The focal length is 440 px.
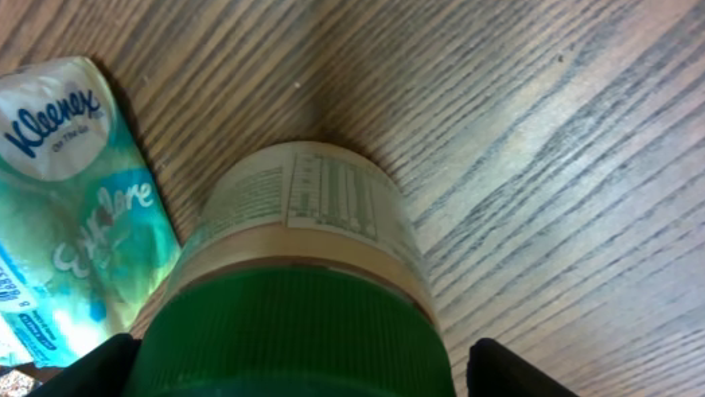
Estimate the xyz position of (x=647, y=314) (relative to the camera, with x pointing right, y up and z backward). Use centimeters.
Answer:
(10.7, -4.2, -16.6)

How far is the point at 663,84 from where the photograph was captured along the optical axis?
0.126 meters

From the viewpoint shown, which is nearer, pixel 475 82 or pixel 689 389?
pixel 475 82

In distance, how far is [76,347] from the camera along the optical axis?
108mm

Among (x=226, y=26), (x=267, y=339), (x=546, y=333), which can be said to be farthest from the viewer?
(x=546, y=333)

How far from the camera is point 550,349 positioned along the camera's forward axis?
0.578 ft

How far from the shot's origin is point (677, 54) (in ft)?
0.400

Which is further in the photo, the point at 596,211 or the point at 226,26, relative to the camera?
the point at 596,211

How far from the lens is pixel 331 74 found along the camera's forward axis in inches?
4.93

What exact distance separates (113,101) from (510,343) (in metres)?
0.165

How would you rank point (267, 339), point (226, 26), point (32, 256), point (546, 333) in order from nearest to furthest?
point (267, 339), point (32, 256), point (226, 26), point (546, 333)

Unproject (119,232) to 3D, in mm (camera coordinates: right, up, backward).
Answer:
(-69, -10, -123)

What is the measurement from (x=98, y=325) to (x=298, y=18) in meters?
0.099

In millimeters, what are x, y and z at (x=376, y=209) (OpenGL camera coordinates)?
(6, -3, -111)

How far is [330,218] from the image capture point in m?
0.097

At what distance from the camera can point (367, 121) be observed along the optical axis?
13.2cm

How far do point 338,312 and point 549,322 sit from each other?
12.5 cm

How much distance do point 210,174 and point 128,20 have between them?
0.167 feet

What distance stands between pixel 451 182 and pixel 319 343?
0.086 metres

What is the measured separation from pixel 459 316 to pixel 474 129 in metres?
0.075

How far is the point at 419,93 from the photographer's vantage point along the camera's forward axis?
12.8cm

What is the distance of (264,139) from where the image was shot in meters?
0.135
